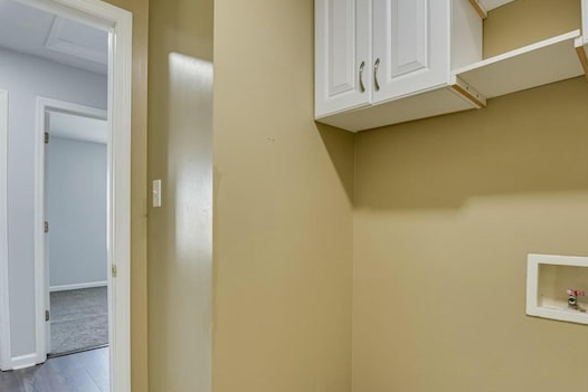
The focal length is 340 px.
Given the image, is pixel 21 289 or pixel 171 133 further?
pixel 21 289

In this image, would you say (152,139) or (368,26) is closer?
(368,26)

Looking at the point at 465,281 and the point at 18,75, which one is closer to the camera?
the point at 465,281

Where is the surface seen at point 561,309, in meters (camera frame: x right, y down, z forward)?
(0.97, 0.41, 1.18)

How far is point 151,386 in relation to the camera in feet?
5.51

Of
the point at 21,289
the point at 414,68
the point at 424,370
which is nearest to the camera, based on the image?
the point at 414,68

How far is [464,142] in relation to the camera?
4.77ft

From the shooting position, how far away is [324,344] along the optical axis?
161cm

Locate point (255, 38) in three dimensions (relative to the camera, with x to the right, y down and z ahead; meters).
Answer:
(-0.15, -0.63, 1.40)

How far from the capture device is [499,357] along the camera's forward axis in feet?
4.25

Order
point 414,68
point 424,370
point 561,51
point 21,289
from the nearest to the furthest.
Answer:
point 561,51
point 414,68
point 424,370
point 21,289

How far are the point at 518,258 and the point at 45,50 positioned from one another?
3.58 meters

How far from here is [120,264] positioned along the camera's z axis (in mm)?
1662

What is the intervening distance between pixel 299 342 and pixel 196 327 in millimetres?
469

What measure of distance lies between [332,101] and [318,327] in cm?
106

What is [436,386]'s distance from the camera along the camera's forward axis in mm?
1450

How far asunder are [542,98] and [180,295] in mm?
1637

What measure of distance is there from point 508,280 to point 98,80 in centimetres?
358

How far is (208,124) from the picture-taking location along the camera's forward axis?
1.29m

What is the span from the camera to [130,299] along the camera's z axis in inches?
66.0

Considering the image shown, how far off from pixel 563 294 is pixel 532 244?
21 cm

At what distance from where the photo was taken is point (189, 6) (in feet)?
4.78

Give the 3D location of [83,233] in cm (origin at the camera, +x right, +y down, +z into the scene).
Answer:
(-373, 69, 600)
